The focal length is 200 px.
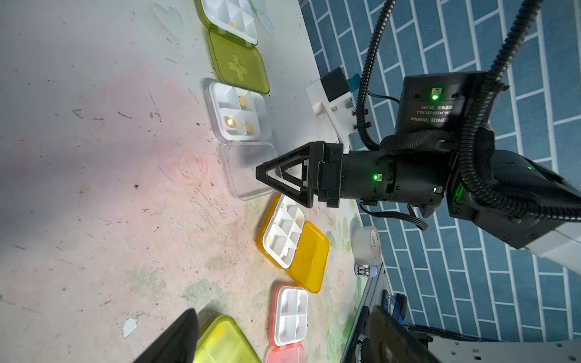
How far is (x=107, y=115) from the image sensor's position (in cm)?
16.9

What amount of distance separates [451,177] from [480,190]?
3.1cm

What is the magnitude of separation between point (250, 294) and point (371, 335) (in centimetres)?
18.9

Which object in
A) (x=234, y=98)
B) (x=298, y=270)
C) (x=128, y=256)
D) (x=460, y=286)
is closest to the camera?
(x=128, y=256)

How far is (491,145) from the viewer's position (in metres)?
0.167

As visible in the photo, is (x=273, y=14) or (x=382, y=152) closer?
(x=382, y=152)

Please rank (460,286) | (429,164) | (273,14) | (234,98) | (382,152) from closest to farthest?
(429,164) → (382,152) → (234,98) → (273,14) → (460,286)

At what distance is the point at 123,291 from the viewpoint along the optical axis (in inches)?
6.27

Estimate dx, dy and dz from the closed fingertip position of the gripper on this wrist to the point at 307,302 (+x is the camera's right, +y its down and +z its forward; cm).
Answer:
(3.7, 10.4, 21.8)

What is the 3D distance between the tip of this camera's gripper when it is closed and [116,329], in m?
0.146

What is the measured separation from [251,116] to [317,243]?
0.720ft

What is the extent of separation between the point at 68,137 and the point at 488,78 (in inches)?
12.24

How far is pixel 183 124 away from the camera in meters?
0.217

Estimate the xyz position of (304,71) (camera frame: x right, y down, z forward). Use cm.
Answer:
(4.7, -26.1, 46.0)

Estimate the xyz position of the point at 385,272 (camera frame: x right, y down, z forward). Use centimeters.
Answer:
(34.3, 24.5, 68.5)

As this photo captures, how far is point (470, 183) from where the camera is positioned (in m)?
0.172

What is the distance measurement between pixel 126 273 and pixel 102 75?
155 millimetres

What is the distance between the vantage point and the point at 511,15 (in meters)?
0.378

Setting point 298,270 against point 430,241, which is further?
point 430,241

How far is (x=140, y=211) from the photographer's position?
177 mm

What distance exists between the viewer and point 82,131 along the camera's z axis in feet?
0.510

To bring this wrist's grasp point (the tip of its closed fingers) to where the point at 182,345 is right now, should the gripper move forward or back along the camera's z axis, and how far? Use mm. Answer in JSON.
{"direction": "back", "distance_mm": 23}

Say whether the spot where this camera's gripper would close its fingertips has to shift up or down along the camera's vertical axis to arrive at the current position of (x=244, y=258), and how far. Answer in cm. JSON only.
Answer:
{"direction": "down", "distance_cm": 2.4}

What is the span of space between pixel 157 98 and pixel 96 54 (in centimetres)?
4.9

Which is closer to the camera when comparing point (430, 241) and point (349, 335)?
point (349, 335)

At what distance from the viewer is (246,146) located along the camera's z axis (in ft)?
0.933

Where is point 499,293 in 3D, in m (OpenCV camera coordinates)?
(0.568, 0.241, 0.531)
